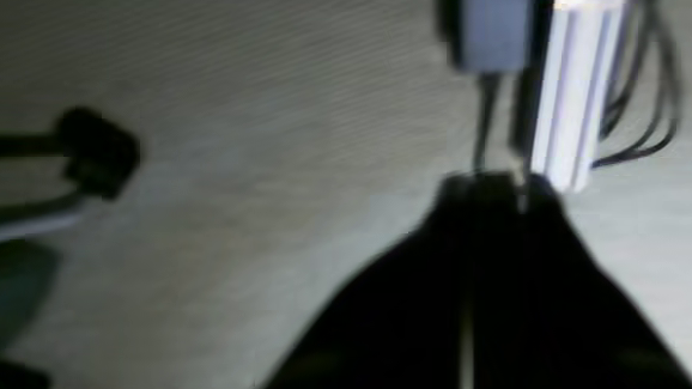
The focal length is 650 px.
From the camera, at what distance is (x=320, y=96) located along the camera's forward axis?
0.699 m

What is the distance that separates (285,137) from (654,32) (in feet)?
1.277

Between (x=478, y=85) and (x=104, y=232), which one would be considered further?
(x=104, y=232)

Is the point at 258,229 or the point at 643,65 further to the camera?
the point at 258,229

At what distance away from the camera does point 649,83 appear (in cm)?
64.2

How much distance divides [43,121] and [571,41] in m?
0.532

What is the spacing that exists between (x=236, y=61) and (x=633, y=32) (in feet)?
1.269

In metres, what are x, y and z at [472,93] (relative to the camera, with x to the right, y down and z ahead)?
(0.131, -0.103, 0.675)

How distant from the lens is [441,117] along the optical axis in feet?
2.277

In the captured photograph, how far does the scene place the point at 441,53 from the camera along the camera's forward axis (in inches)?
25.89

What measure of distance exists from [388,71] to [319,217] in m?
0.195

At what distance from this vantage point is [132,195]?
0.792 m

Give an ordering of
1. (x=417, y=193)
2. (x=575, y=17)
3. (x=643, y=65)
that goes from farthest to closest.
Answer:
1. (x=417, y=193)
2. (x=643, y=65)
3. (x=575, y=17)

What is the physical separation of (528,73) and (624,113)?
0.389 ft

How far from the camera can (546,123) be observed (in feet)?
1.996

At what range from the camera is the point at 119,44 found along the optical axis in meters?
0.702

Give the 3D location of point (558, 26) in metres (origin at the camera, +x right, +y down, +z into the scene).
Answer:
(0.180, -0.142, 0.549)

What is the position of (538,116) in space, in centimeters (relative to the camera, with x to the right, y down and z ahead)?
(18.5, -7.6, 61.9)

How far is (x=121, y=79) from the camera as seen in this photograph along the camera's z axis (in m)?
0.721

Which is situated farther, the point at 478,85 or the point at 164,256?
the point at 164,256

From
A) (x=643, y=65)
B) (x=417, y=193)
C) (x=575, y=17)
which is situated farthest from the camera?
(x=417, y=193)

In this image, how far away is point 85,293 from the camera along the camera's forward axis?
2.879 feet

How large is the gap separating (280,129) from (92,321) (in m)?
0.383
